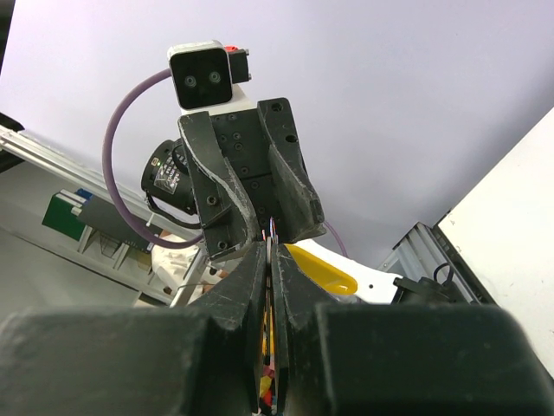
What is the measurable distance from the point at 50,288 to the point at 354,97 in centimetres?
301.6

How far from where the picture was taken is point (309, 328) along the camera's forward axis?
3.6cm

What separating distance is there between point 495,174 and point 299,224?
631 mm

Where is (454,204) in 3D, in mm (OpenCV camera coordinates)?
(400, -4, 754)

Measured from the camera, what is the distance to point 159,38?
2.000 feet

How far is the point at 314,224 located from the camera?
152 millimetres

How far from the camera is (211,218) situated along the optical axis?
21.3cm

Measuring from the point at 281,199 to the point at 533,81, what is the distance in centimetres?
67.5

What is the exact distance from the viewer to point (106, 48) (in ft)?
2.033

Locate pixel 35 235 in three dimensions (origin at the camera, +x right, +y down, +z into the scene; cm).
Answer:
(-204.7, 24.3, 288.3)

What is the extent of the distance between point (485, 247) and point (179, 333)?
0.679 m

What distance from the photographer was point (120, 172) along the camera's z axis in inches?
29.23

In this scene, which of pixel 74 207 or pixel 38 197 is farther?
pixel 38 197

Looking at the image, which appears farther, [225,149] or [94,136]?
[94,136]

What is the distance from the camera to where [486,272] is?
22.32 inches

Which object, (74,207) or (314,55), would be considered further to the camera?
(74,207)

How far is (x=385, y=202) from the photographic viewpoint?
759 mm

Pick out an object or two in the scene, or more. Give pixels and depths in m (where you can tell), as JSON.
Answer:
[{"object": "yellow tag", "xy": [322, 269]}, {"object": "thin silver key", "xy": [270, 252], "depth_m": 0.128}]
